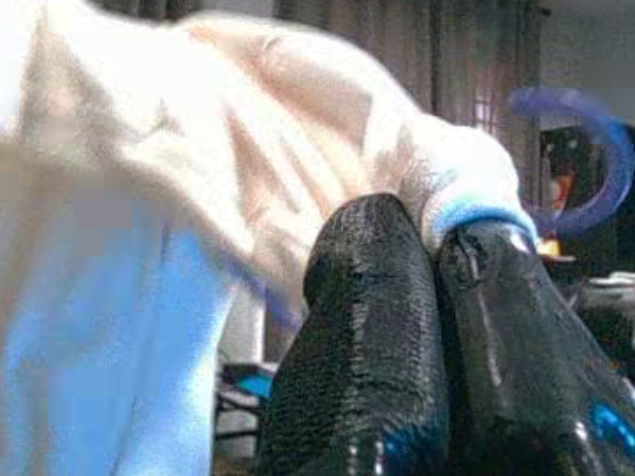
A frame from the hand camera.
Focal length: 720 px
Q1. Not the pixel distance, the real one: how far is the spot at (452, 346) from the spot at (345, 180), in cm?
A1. 5.5 centimeters

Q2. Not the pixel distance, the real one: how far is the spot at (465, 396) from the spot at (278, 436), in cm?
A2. 1.6 centimeters

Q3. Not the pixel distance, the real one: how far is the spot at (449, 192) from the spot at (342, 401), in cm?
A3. 3.7 centimeters

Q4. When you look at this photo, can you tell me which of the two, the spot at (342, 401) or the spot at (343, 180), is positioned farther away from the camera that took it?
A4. the spot at (343, 180)

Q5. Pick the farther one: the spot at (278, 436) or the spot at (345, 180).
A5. the spot at (345, 180)

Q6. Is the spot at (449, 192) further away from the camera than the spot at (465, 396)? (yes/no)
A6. yes

